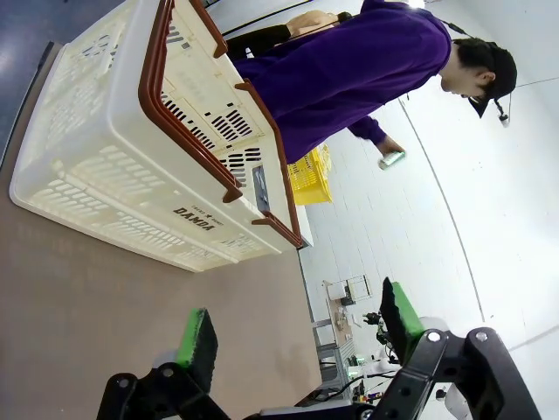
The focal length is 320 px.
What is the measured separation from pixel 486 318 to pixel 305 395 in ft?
12.766

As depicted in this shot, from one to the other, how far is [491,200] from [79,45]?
4678 millimetres

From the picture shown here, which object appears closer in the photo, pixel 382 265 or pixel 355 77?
pixel 355 77

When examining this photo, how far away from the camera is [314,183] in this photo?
1.472m

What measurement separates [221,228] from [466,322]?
4435 mm

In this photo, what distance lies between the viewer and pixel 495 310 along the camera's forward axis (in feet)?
11.429

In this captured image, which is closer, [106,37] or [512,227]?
[106,37]

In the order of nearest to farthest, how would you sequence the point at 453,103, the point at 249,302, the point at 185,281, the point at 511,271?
the point at 185,281
the point at 249,302
the point at 511,271
the point at 453,103

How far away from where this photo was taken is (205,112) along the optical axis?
1.733ft

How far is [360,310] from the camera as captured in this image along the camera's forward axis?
3.965 metres

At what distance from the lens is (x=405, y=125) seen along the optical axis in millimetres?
4405

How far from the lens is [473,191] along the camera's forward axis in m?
3.846

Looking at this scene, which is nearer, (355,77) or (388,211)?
(355,77)

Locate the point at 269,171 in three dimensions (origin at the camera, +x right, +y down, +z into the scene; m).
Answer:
(-0.019, -0.080, 0.576)

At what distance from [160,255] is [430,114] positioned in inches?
188.91

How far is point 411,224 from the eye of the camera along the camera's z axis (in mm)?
4187

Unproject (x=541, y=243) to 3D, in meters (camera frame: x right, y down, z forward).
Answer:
(3.627, 0.393, 3.307)

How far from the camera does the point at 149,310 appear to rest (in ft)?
1.336

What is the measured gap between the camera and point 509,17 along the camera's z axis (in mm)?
3397

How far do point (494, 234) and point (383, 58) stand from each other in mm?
4020

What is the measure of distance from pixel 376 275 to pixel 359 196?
46.31 inches

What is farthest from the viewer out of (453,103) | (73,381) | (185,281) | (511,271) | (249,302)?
(453,103)

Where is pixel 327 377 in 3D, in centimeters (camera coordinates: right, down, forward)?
(45.3, 153.2, 270.2)
